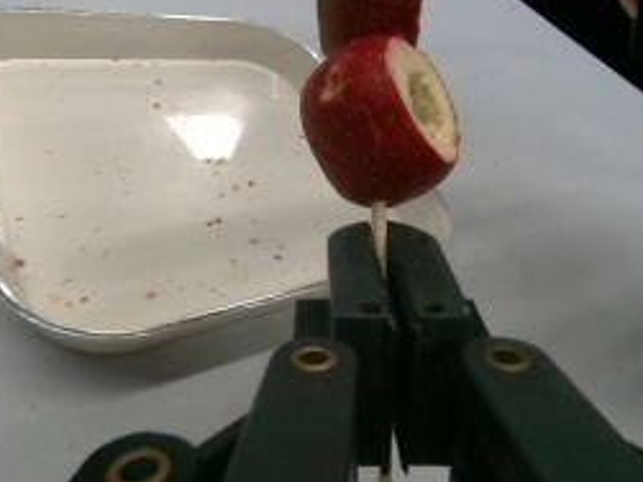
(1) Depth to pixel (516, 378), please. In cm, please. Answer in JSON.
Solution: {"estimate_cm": 6.6}
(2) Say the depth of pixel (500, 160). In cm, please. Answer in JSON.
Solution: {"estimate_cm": 28.9}
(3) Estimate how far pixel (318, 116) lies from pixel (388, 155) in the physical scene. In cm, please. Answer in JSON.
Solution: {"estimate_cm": 1.3}
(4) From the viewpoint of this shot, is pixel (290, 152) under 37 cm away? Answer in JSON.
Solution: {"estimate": true}
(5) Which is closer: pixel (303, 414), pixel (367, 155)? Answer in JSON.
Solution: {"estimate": "pixel (303, 414)"}
